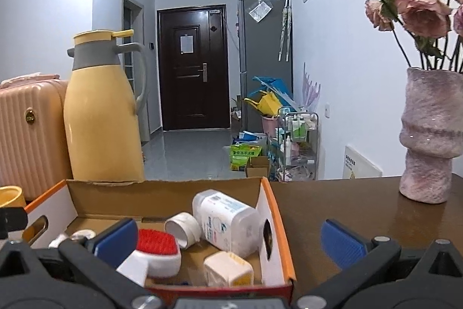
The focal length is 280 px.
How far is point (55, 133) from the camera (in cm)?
43.3
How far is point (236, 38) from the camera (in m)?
4.307
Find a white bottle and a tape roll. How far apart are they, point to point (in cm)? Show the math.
White bottle: at (230, 225), depth ~ 31.2 cm
Tape roll: at (184, 227), depth ~ 33.8 cm
Difference in the image plane ~ 5.8 cm
Depth difference = 33.8 - 31.2 = 2.6 cm
Total distance = sqrt(difference in the image plane**2 + depth difference**2) = sqrt(5.8**2 + 2.6**2) = 6.4 cm
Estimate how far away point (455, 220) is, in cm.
35.3
